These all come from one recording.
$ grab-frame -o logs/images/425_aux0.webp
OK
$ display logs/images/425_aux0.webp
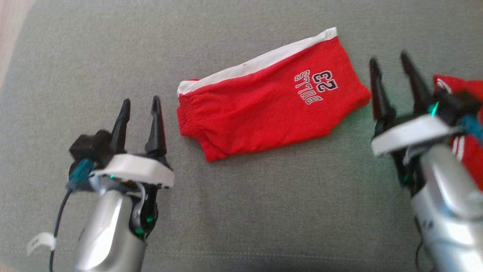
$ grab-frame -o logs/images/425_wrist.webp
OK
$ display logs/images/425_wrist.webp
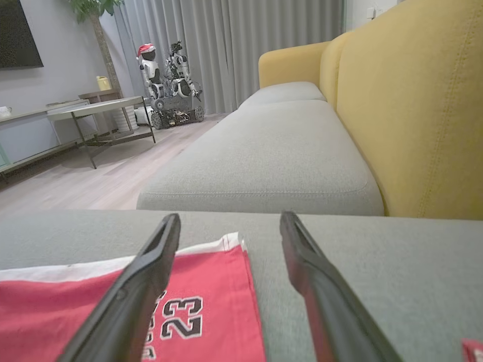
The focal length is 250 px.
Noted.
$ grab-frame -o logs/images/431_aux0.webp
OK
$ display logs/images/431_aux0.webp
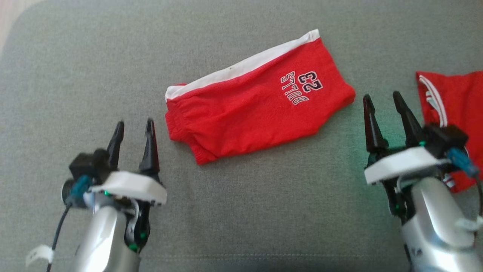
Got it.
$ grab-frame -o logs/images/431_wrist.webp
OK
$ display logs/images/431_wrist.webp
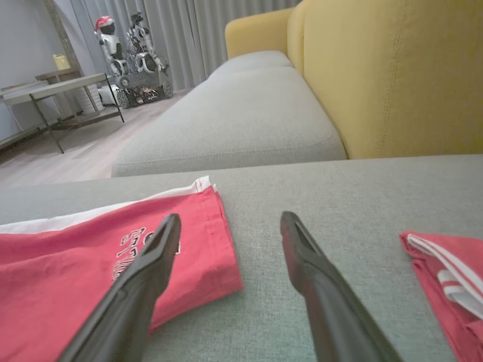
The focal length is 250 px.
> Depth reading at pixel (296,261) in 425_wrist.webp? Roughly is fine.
0.08 m.
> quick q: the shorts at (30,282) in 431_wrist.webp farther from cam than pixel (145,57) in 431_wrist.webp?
No.
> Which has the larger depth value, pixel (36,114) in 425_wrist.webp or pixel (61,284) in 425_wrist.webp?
Pixel (36,114) in 425_wrist.webp.
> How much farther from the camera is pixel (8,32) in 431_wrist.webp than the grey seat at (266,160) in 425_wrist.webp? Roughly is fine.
1.69 m.
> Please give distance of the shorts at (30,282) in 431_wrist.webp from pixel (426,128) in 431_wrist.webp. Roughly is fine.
0.54 m.
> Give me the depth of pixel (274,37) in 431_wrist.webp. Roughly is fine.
2.45 m.
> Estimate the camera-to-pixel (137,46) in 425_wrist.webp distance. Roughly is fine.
3.57 m.
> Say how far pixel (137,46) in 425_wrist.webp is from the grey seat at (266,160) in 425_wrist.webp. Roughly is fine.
3.84 m.
